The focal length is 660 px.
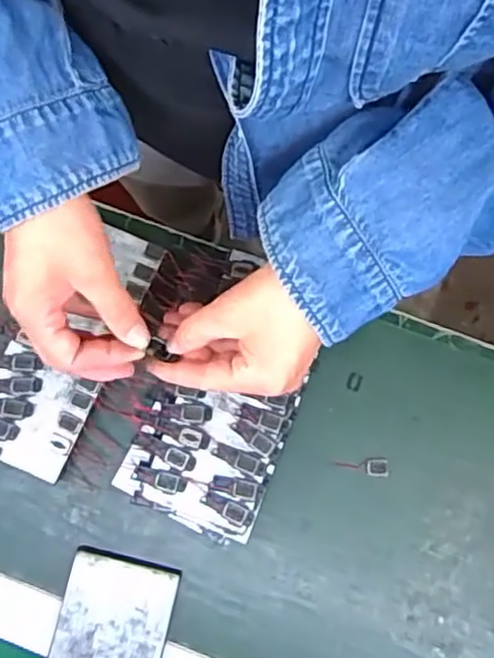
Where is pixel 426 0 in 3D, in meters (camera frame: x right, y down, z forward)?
(0.063, -0.116, 0.223)

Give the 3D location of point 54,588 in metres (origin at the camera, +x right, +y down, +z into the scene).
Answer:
(-0.146, 0.194, 0.510)

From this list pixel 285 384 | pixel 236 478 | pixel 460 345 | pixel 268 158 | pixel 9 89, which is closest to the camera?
pixel 9 89

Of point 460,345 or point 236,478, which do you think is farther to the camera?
point 460,345

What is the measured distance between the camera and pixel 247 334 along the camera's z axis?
0.388 m

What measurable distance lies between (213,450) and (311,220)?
0.206 metres

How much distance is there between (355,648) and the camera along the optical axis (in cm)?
50.8

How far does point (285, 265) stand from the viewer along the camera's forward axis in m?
0.372

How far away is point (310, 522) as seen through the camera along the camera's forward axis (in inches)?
20.44

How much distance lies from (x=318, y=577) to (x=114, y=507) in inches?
6.53

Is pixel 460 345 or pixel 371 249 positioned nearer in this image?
pixel 371 249

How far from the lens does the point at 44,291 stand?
1.202 ft

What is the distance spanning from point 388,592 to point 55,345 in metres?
0.323

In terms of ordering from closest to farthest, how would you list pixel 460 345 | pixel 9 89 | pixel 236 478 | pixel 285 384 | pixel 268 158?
pixel 9 89 < pixel 285 384 < pixel 268 158 < pixel 236 478 < pixel 460 345

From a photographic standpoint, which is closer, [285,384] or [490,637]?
[285,384]

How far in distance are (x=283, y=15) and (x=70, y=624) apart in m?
0.452

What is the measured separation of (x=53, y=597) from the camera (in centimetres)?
50.2

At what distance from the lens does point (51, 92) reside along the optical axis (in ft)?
1.161

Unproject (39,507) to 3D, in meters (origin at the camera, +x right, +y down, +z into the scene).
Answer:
(-0.161, 0.137, 0.519)

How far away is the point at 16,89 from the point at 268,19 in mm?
180

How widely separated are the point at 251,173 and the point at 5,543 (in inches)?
13.41

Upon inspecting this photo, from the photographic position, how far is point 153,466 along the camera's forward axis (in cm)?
49.1

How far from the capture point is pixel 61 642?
0.498m
